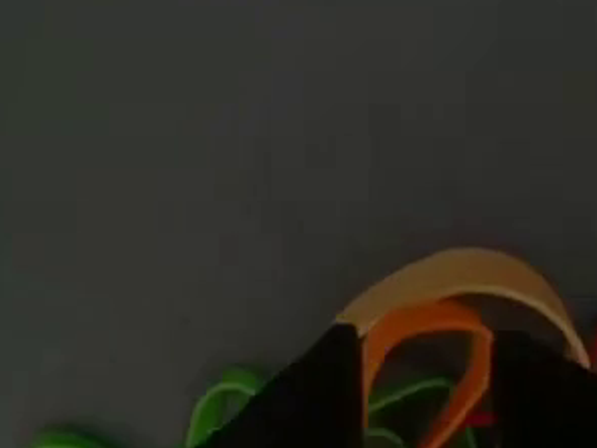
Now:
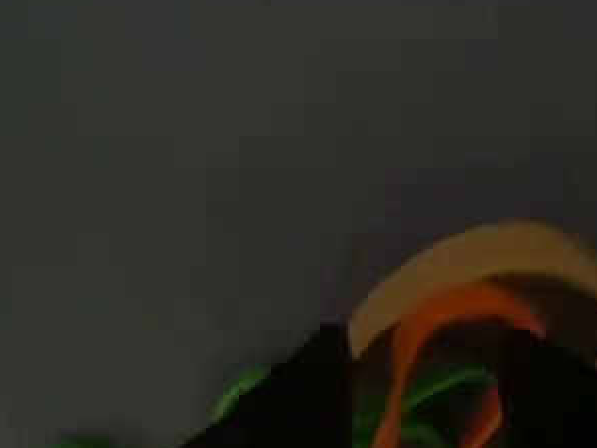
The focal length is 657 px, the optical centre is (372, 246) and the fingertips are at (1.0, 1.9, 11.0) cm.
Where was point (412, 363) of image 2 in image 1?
[377, 371]
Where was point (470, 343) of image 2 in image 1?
[428, 356]
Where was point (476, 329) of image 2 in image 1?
[437, 343]
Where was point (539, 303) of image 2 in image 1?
[489, 324]
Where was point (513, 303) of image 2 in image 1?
[472, 321]
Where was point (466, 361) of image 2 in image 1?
[426, 372]
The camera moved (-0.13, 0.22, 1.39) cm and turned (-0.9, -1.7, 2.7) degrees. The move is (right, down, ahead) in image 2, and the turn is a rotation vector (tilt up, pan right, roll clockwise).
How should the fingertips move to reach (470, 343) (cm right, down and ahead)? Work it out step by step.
Same point in image 1: (428, 356)
Lens distortion: small
With the camera's turn undone = (428, 356) rotated by (0.9, 1.7, -2.7) degrees = (452, 343)
Parallax in x = 452 - 470 = -18 px
Pixels from centre = 452 - 372 = 80 px
Depth = (focal length * move right - pixels from centre * move ahead) / parallax = (657 * (-0.13) - 80 * 1.39) / (-18) = (-85.41 - 111.2) / (-18) = -196.61 / (-18) = 10.9 cm
Right of the camera = (x - centre x) * depth / focal length = (470 - 372) * 10.9 / 657 = 1.6 cm
Down from the camera = (y - centre y) * depth / focal length = (343 - 246) * 10.9 / 657 = 1.6 cm
Offset = (right, down, depth) - fingertips = (1.6, 1.6, 10.9) - (1.0, 1.9, 11.0) = (0.6, -0.3, -0.1) cm
Is that point where the fingertips would close? yes
